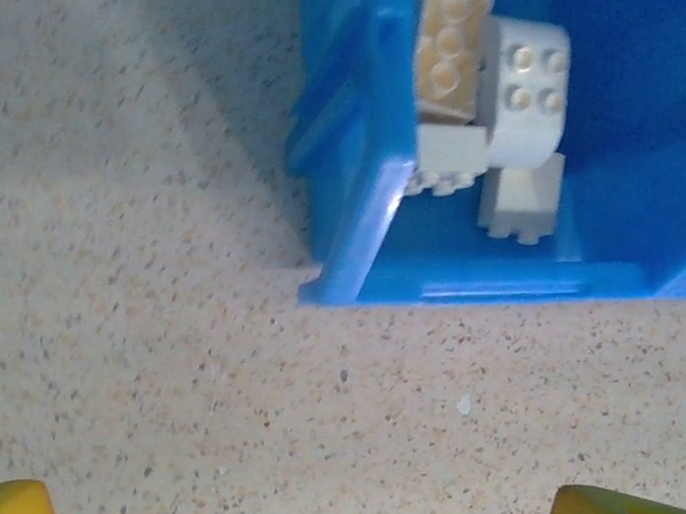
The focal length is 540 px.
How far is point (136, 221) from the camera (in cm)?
22.8
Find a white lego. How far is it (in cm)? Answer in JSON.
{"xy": [524, 75], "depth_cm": 22.1}
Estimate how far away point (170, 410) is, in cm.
23.0
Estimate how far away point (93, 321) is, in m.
0.223
